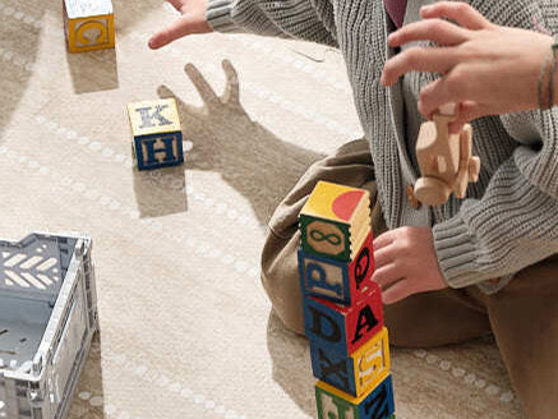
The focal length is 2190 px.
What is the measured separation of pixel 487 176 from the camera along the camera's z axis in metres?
1.89

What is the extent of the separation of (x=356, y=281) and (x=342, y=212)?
0.20 feet

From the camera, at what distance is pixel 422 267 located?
1873 mm

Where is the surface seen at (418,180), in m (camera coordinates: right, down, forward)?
(0.11, -0.02, 1.73)

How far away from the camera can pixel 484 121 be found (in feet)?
6.10

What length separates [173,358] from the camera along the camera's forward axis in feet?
6.70

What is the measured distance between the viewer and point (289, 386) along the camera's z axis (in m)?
2.02

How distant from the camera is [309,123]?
7.45 ft

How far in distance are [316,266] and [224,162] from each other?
0.66 m

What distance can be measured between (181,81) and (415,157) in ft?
1.62

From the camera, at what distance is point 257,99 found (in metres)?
2.30

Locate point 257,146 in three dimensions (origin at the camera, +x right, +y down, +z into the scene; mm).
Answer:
(-22, -65, 2250)

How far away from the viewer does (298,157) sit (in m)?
2.24

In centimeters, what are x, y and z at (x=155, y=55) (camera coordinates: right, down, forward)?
(-13, -17, 235)

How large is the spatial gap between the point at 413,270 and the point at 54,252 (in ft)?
1.09

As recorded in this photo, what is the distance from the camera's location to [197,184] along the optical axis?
7.24 ft

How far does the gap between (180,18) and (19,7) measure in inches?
10.8

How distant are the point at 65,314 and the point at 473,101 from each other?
57cm
